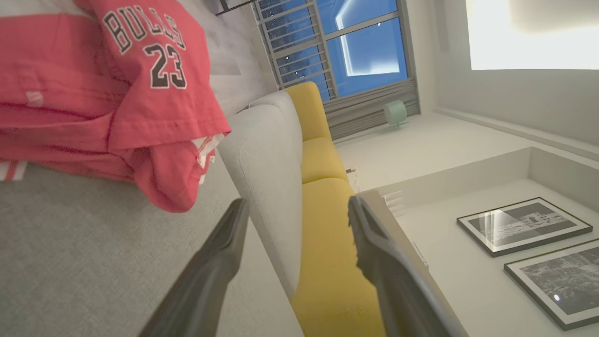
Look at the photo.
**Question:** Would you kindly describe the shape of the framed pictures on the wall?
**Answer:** The framed pictures are rectangular.

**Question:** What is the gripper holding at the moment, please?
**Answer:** Nothing; it's empty.

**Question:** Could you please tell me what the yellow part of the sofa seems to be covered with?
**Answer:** It seems to be covered with fabric.

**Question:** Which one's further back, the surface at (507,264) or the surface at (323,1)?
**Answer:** The surface at (323,1) is farther.

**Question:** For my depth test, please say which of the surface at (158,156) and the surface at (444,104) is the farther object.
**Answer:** Looks like the surface at (444,104).

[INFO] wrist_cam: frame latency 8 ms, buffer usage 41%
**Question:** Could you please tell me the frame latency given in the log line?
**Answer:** 8 ms

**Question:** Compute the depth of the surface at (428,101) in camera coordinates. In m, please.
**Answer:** Somewhere near 3.73 m.

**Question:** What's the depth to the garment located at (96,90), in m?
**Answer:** About 0.16 m.

